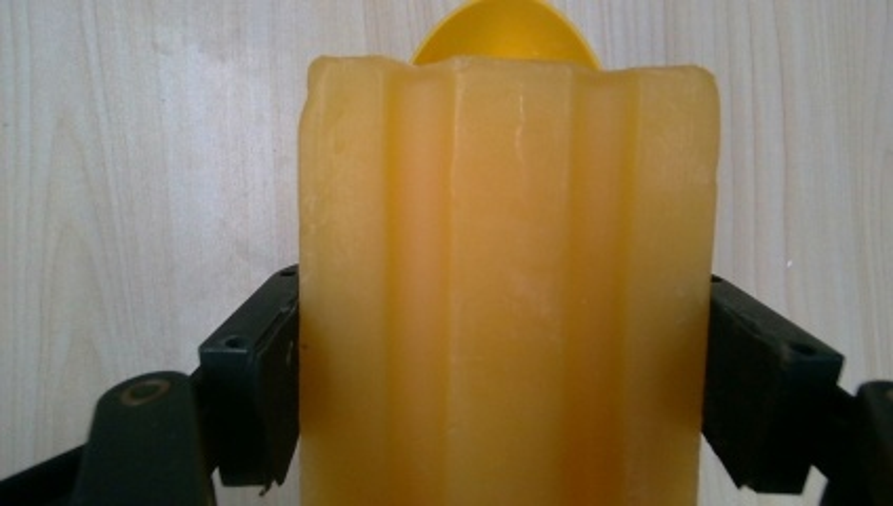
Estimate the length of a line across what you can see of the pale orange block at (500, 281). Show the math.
Real span ≈ 6.7 cm
Opposite edges: (300, 281), (708, 281)
Apparent span = 708 - 300 = 408 px
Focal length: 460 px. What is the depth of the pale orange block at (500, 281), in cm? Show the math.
Depth = focal length · real span / apparent span = 460 · 6.7 / 408 = 7.6 cm
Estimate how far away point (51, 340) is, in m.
0.18
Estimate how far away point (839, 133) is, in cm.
20.4
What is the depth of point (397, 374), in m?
0.07
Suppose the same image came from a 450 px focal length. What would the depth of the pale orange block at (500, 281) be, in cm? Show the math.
Depth = focal length · real span / apparent span = 450 · 6.7 / 408 = 7.4 cm
